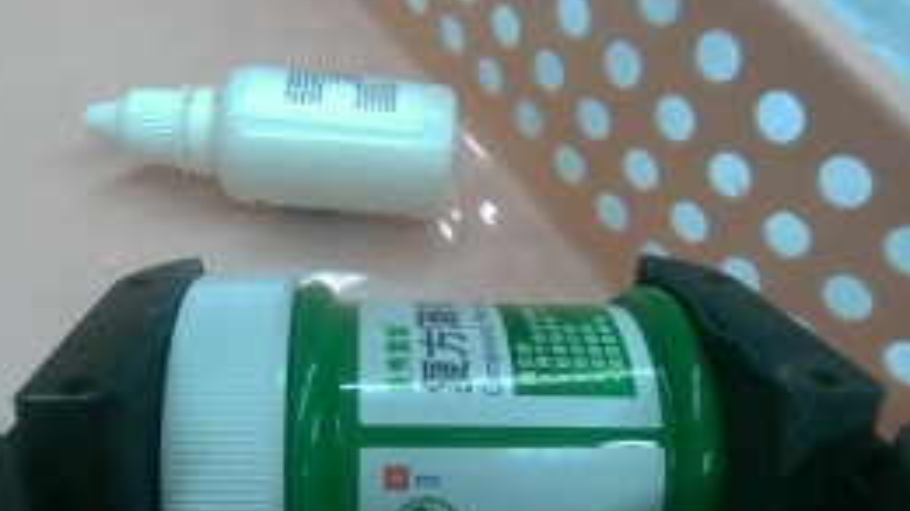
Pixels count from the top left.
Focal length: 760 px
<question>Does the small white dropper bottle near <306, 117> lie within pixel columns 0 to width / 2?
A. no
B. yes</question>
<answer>B</answer>
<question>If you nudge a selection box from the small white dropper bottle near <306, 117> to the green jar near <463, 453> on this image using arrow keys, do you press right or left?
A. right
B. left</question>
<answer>A</answer>
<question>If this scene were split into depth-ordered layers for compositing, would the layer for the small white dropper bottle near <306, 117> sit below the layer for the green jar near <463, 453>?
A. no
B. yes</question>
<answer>B</answer>
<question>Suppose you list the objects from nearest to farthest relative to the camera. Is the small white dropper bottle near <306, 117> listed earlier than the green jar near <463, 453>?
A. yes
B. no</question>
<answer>B</answer>
